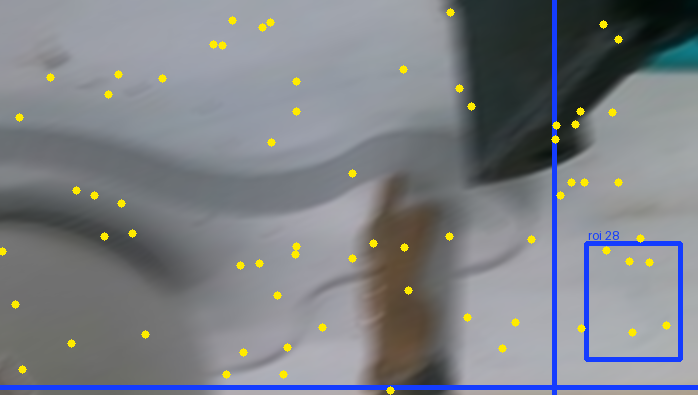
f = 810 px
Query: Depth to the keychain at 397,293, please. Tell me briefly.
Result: I'd estimate 21.2 cm.
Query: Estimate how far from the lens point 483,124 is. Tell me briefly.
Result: About 9.8 cm.
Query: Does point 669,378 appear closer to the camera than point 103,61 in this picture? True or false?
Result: false
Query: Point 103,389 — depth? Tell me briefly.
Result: 23.0 cm, roughly.
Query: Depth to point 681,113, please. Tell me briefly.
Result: 21.3 cm or so.
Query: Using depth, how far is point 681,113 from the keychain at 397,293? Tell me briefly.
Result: Looks like 8.4 cm.
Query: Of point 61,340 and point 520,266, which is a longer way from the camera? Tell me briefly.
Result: Point 520,266 is farther.
